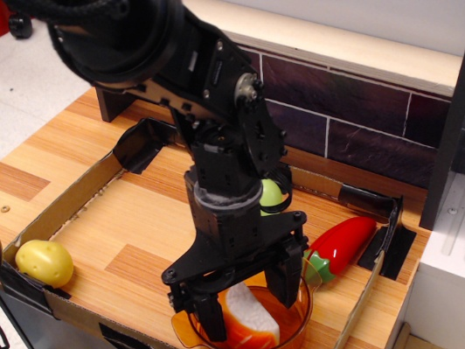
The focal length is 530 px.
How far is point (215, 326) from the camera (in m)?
0.341
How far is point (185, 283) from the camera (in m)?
0.326
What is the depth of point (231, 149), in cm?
27.6
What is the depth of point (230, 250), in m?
0.317
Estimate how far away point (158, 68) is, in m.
0.191
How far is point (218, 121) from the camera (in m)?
0.252
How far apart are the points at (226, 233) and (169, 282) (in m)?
0.045
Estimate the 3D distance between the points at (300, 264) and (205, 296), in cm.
7.0
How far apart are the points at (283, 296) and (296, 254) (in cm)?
4.2
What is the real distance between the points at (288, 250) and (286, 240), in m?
0.007
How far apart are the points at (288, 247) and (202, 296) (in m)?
0.067
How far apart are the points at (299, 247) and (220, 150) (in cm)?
10.3
